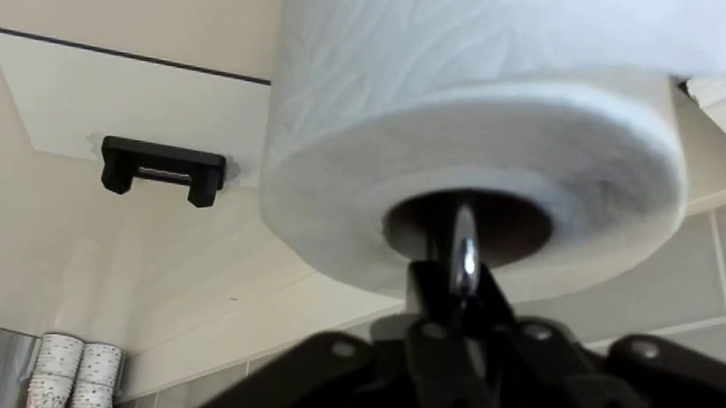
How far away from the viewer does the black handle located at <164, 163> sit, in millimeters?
724 mm
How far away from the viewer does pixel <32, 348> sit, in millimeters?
1419 mm
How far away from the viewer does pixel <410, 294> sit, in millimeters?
156 mm
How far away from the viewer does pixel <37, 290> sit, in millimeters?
1192 mm
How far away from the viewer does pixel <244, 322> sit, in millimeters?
1149 mm
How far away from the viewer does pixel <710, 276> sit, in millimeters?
554 mm
